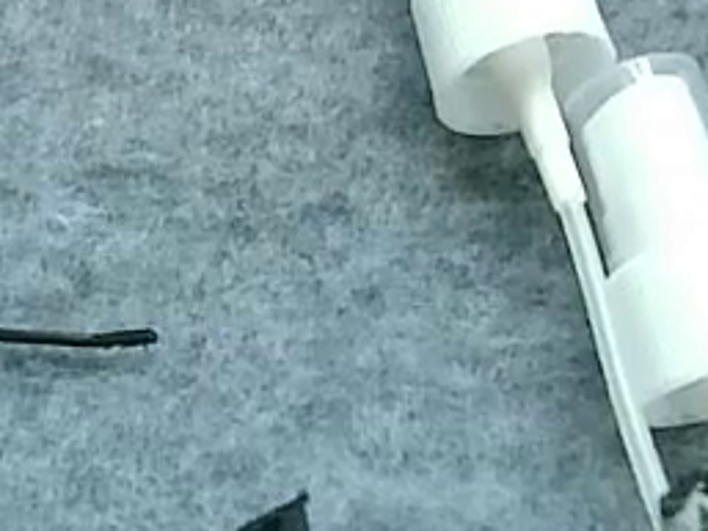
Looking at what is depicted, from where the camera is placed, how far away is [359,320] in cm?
16.3

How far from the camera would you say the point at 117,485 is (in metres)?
0.16

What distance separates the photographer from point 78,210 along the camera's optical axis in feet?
0.57

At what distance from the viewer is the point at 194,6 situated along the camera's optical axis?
18.2 cm

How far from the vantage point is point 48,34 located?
18.4 cm

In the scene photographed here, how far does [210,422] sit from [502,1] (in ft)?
0.21

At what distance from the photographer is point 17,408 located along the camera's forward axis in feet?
0.54

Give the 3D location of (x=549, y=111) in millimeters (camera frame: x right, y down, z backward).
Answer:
(24, -19, -154)

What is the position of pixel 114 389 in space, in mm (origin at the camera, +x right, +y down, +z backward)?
(-32, 17, -165)

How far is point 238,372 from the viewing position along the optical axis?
163 millimetres

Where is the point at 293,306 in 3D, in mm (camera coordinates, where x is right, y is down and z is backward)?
(-8, 5, -165)

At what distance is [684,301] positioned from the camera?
0.456ft

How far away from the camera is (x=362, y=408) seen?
0.16 m

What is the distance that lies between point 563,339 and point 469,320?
0.01 meters
